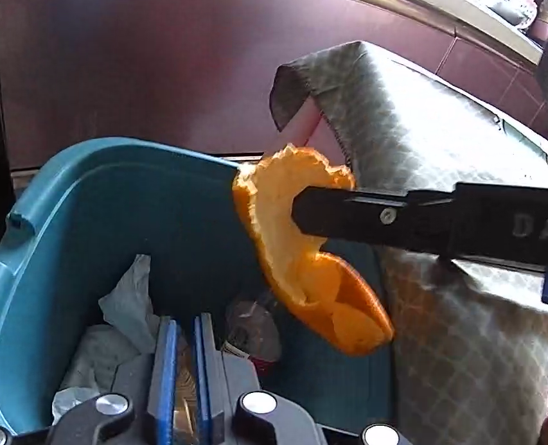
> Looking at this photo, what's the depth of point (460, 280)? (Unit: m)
0.166 metres.
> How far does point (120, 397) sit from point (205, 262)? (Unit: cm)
20.1 centimetres.
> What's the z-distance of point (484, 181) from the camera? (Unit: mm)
247 millimetres.
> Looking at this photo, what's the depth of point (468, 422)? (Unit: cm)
12.2 centimetres.
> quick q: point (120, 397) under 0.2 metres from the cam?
Yes.
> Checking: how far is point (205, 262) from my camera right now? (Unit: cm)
27.6 centimetres.
